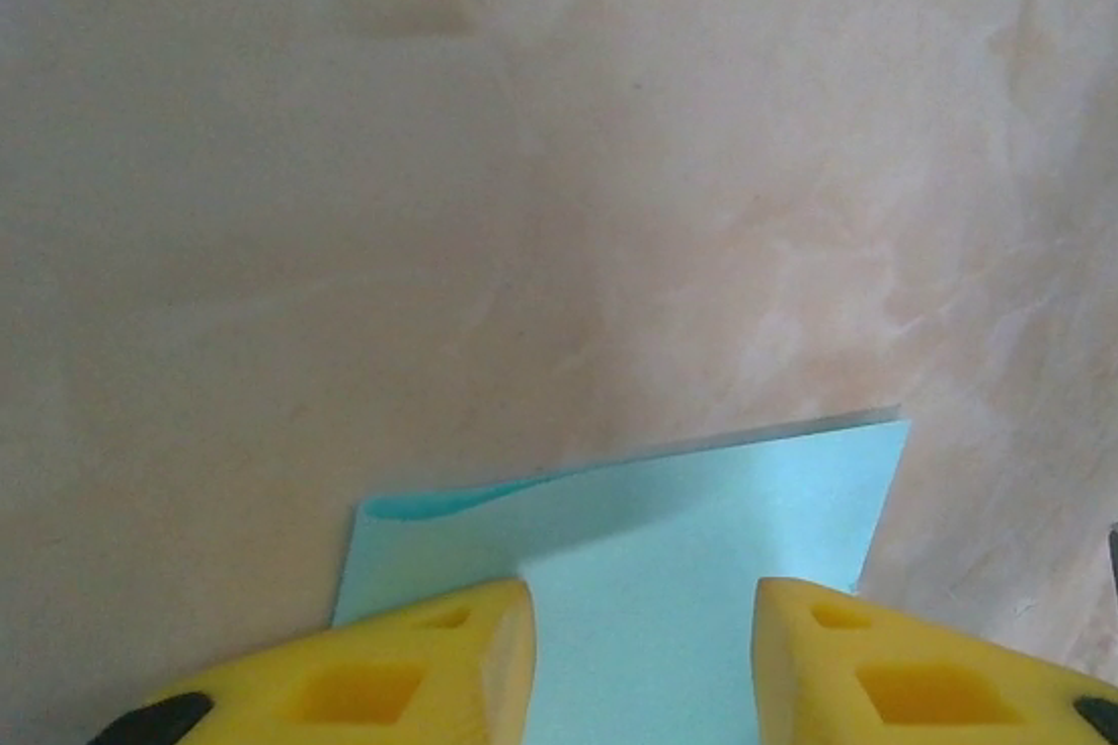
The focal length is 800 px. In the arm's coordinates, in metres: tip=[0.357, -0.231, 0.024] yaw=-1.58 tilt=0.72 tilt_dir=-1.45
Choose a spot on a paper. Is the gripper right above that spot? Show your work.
Paper: at (641, 555)
Going straight down, the gripper lands at: (588, 576)
Gap right in the picture ~ 0.008 m
Gap up in the picture ~ -0.001 m
Picture right, in the arm's axes = (cos(yaw), sin(yaw)) = (cos(-1.58), sin(-1.58)) = (-0.009, -1.000)
Picture up, in the arm's axes = (-sin(yaw), cos(yaw)) = (1.000, -0.009)
Move = gap right * picture right + gap up * picture up = 0.008 * (-0.009, -1.000) + (-0.001) * (1.000, -0.009) = (-0.001, -0.008) m
New position = tip + move = (0.357, -0.231) + (-0.001, -0.008) = (0.356, -0.239) m
Distance to move = sqrt((-0.001)**2 + (-0.008)**2) = 0.008 m
Lined up (within 0.02 m)? 0.008 < 0.02, so yes
